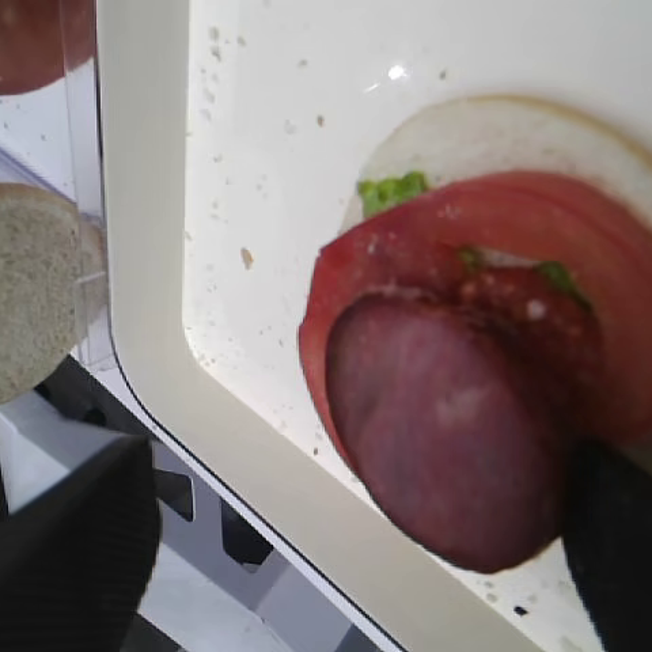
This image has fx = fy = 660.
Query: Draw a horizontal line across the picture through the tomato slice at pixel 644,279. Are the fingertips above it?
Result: No.
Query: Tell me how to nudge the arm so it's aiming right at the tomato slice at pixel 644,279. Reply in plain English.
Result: Go 4.7 cm to the right and 3.8 cm up.
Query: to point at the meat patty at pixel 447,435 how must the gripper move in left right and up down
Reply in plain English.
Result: 1.5 cm to the right and 1.0 cm up, then it's aligned.
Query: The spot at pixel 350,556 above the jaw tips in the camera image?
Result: No.
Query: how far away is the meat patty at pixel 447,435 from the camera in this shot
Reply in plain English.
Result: About 11.7 cm.
